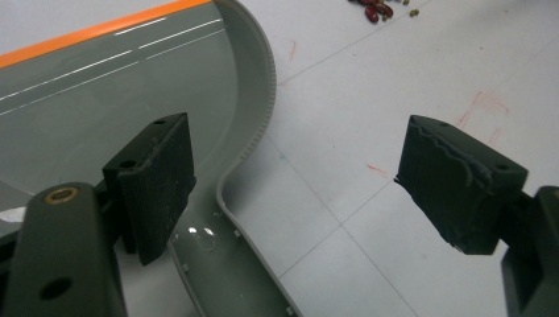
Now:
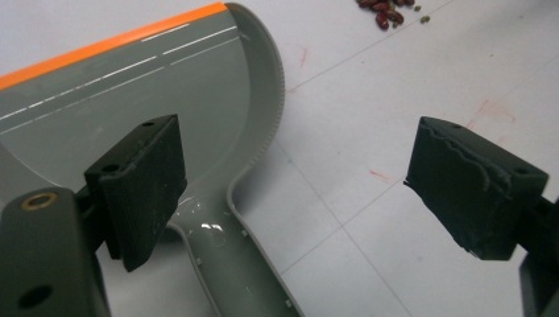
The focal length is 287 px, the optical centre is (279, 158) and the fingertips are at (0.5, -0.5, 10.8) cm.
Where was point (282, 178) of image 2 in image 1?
[275, 175]
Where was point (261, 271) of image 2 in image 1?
[258, 275]
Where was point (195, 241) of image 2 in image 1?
[181, 246]
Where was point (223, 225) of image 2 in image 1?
[212, 227]
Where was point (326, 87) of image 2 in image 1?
[318, 80]
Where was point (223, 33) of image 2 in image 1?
[207, 26]
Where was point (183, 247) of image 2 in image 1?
[168, 253]
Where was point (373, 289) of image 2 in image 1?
[378, 291]
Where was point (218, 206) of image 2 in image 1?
[207, 207]
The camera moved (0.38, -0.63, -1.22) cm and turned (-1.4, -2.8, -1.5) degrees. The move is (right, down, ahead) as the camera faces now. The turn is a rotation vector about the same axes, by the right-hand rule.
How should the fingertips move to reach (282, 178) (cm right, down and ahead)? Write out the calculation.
Same point in image 1: (275, 175)
Lens distortion: small
With the camera's turn undone = (275, 175) rotated by (1.4, 2.8, 1.5) degrees = (289, 168)
Disparity in y = 168 - 178 = -10 px
Pixels from centre = 168 - 158 = 10 px
Depth = (focal length * move down - pixels from centre * move ahead) / disparity = (287 * (-0.63) - 10 * (-1.22)) / (-10) = (-180.81 - (-12.2)) / (-10) = -168.61 / (-10) = 16.9 cm
Right of the camera = (x - centre x) * depth / focal length = (282 - 279) * 16.9 / 287 = 0.2 cm
Down from the camera = (y - centre y) * depth / focal length = (178 - 158) * 16.9 / 287 = 1.2 cm
Offset = (right, down, depth) - fingertips = (0.2, 1.2, 16.9) - (0.5, -0.5, 10.8) = (-0.3, 1.7, 6.1) cm
Between the fingers? no
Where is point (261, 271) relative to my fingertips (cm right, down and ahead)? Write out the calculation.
Same point in image 1: (258, 275)
Lens distortion: small
With the camera's turn undone = (258, 275) rotated by (1.4, 2.8, 1.5) degrees = (269, 266)
Disparity in x = 269 - 261 = 8 px, too small to triangulate
Estimated depth ~ 12.4 cm
Right of the camera = (x - centre x) * depth / focal length = (261 - 279) * 12.4 / 287 = -0.8 cm
Down from the camera = (y - centre y) * depth / focal length = (271 - 158) * 12.4 / 287 = 4.9 cm
Offset = (right, down, depth) - fingertips = (-0.8, 4.9, 12.4) - (0.5, -0.5, 10.8) = (-1.3, 5.4, 1.6) cm
Between the fingers? no
